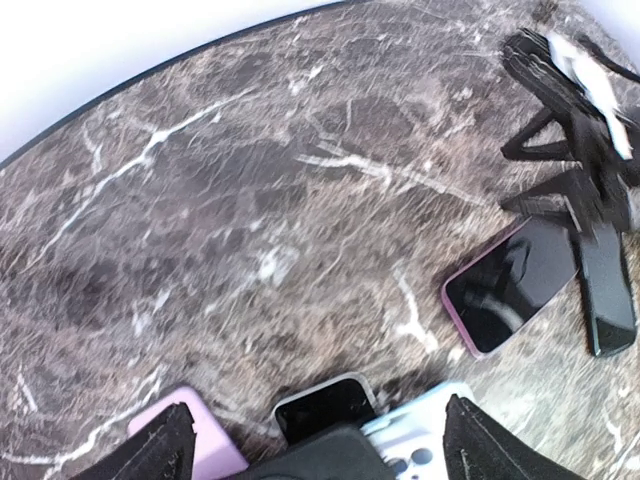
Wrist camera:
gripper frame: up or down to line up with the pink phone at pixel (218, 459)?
It's down in the gripper's frame.
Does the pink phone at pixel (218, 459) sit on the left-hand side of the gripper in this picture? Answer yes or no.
Yes
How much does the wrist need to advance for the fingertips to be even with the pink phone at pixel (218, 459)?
Roughly 2.6 in ahead of the tips.
